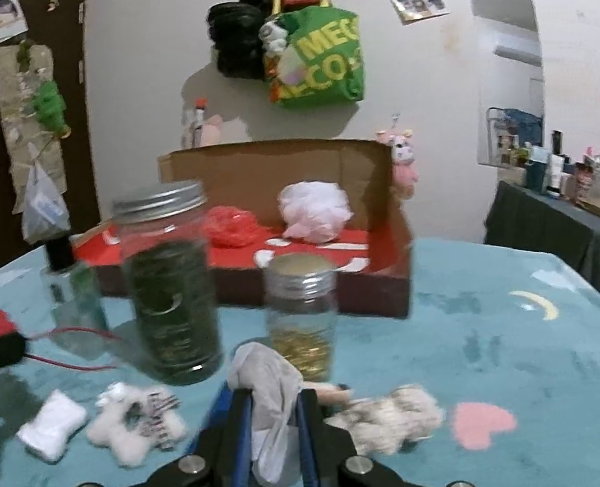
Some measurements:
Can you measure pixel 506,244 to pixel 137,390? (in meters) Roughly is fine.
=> A string stretched from pixel 506,244 to pixel 137,390 would measure 1.22 meters.
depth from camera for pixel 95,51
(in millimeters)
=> Looking through the camera, pixel 95,51 is about 1298 millimeters away.
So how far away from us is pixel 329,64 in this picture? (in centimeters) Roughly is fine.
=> Along the camera's viewing axis, pixel 329,64 is 104 centimeters out.
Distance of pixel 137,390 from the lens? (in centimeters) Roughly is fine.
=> Pixel 137,390 lies at roughly 18 centimeters from the camera.
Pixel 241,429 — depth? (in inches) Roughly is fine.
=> Looking through the camera, pixel 241,429 is about 3 inches away.
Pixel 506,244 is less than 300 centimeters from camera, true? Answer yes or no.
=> Yes
